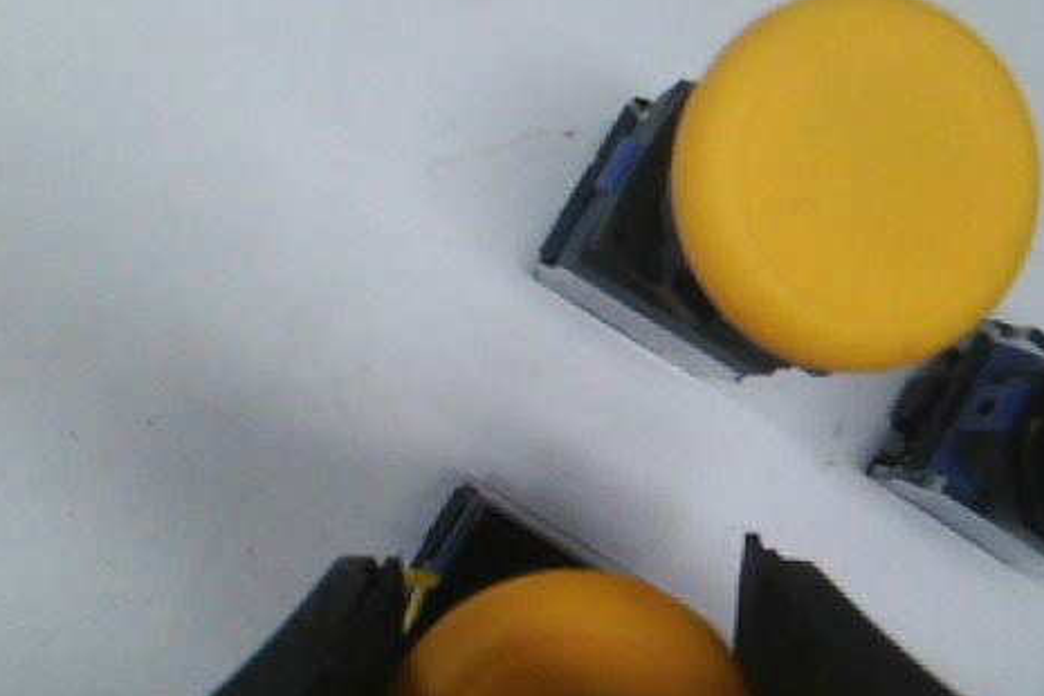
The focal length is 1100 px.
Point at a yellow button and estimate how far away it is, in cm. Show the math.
Position in the image: (856, 151)
Endpoints: (672, 180), (1038, 180)
Span in the image = 1038 - 672 = 366 px
True span ~ 3.7 cm
Distance = focal length * true span / span in the image = 1100 * 3.7 / 366 = 11.1 cm
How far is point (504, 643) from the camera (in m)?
0.105
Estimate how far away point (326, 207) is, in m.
0.172
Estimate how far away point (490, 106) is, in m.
0.177
